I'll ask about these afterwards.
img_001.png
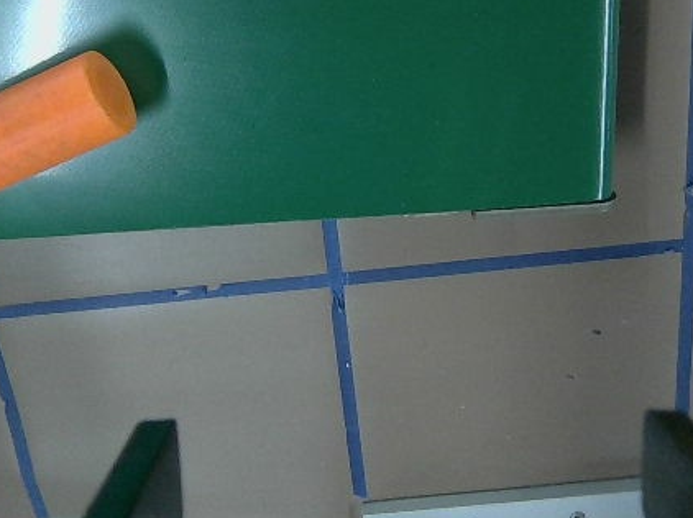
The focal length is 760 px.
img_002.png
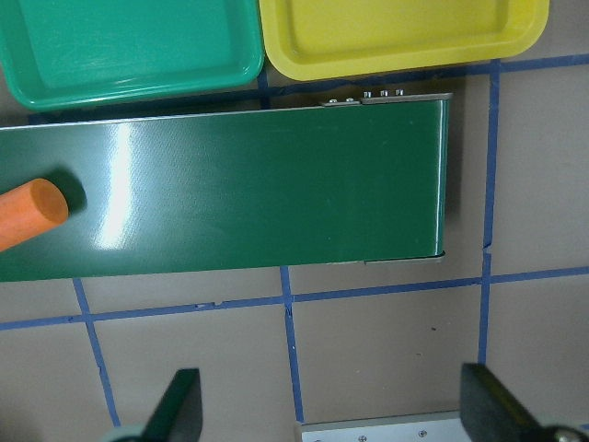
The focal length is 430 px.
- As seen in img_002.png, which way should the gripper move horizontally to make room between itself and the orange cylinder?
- right
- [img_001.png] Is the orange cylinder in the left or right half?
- left
